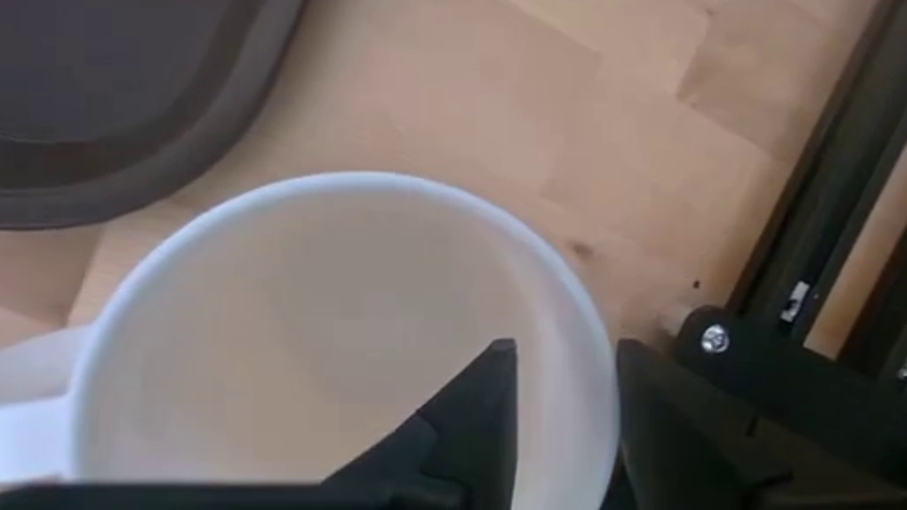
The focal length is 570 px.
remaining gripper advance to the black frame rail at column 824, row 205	0.089 m
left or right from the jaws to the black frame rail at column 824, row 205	right
